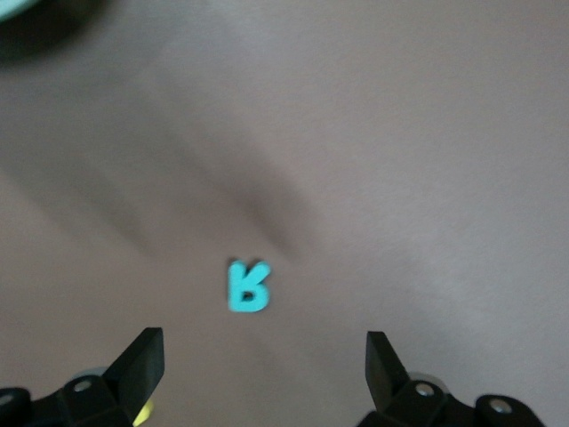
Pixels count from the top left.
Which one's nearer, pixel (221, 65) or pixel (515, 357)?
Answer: Pixel (221, 65) is closer to the camera.
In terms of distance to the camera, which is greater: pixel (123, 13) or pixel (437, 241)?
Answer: Pixel (437, 241) is deeper.
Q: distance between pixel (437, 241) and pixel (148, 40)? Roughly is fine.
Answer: Estimated: 219 mm.
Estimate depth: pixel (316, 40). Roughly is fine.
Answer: 201 mm from the camera.
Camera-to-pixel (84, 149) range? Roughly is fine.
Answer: 215 mm.
